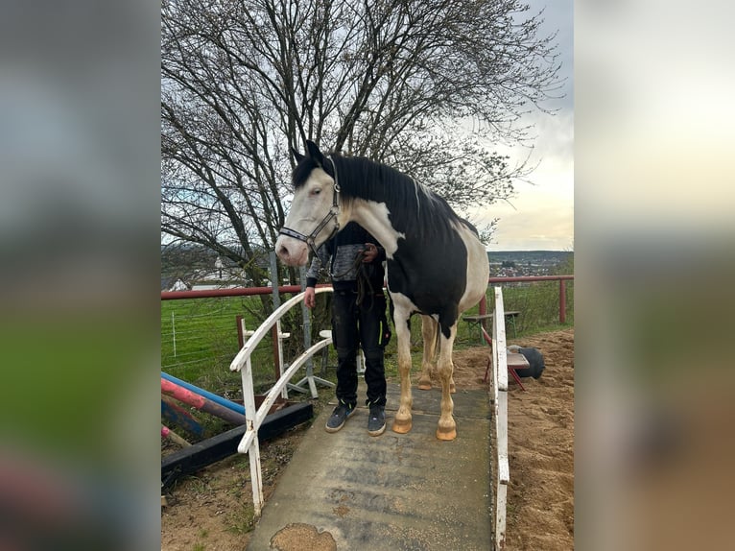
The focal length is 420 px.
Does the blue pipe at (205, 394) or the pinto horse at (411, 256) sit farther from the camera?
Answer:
blue pipe
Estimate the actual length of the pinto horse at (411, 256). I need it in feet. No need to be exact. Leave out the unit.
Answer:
7
